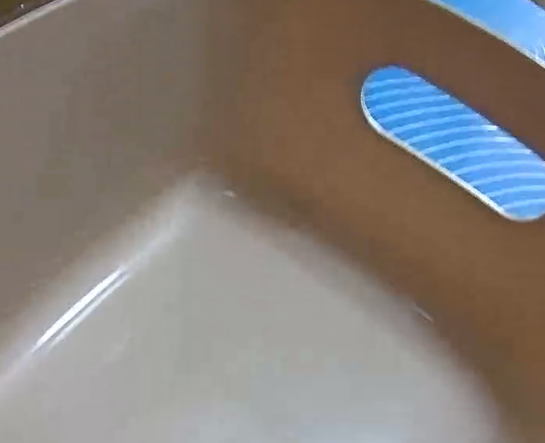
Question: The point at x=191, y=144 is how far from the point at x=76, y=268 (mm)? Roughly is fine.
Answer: 68 mm

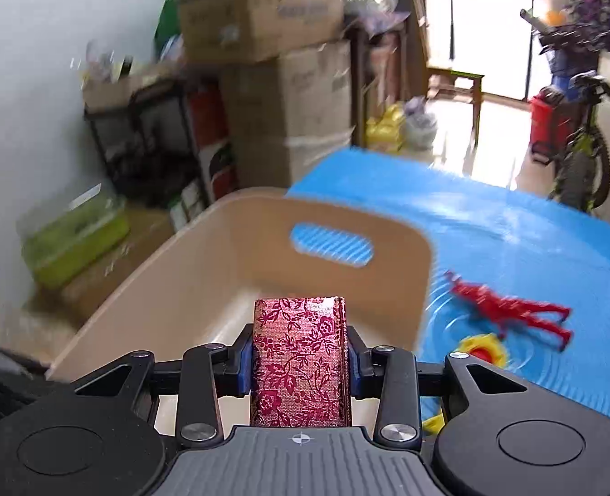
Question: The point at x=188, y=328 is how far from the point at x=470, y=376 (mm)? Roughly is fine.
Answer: 268 mm

